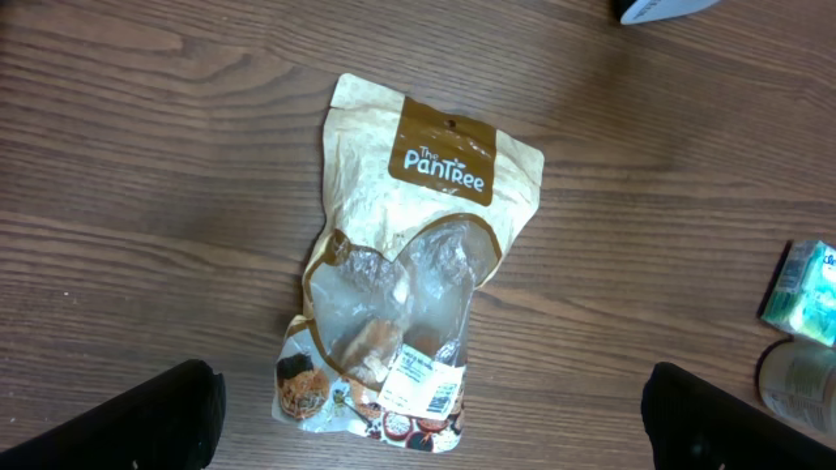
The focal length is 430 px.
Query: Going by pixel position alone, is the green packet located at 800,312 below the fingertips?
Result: No.
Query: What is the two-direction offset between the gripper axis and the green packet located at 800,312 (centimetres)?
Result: Right by 30.9 cm, down by 13.4 cm.
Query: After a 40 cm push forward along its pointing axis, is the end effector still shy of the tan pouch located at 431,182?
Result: No.
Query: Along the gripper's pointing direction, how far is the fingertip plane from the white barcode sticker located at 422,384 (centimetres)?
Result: 12.7 cm.
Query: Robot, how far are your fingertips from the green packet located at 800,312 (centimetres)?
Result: 39.7 cm.
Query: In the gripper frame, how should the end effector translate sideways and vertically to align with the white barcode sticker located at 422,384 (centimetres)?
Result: Right by 0.3 cm, down by 12.9 cm.
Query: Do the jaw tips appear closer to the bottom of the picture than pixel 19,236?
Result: Yes.
